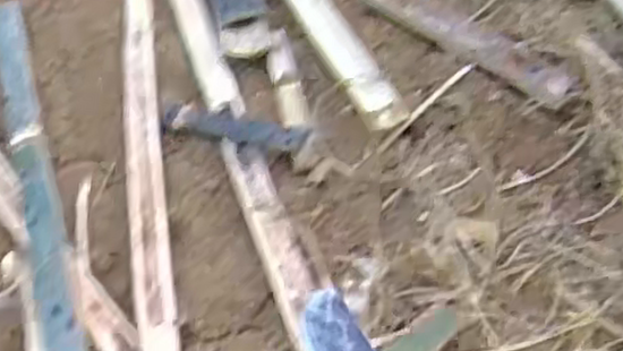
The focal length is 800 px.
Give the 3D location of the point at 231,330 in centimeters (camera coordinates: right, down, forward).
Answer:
(-7.0, 13.7, 74.3)

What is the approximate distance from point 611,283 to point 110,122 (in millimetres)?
549

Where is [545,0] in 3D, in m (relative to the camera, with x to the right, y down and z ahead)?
(0.294, -0.220, 0.972)

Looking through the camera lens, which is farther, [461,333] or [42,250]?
[42,250]

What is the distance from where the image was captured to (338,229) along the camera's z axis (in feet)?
2.65

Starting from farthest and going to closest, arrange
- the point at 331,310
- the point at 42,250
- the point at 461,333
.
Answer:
the point at 42,250, the point at 461,333, the point at 331,310

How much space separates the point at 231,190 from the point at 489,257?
280 mm

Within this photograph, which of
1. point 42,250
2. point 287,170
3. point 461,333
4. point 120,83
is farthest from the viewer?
point 120,83

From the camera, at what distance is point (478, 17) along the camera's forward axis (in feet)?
3.21

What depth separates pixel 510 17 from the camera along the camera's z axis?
96.2 centimetres

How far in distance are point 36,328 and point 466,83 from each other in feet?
1.68

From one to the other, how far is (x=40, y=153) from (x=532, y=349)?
523mm

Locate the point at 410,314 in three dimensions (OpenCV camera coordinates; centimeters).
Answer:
(9.0, 12.4, 72.6)

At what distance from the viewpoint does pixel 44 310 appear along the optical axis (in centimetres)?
73.8

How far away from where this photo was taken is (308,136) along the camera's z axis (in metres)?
0.85

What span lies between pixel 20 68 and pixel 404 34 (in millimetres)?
443

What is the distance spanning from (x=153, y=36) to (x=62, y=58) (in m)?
0.10

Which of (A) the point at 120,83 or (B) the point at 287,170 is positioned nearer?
(B) the point at 287,170

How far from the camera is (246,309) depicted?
76.0 centimetres

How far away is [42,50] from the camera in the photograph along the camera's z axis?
0.97 metres

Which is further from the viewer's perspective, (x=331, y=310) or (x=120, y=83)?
(x=120, y=83)

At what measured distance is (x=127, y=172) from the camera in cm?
83.2

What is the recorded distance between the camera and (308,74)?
38.45 inches
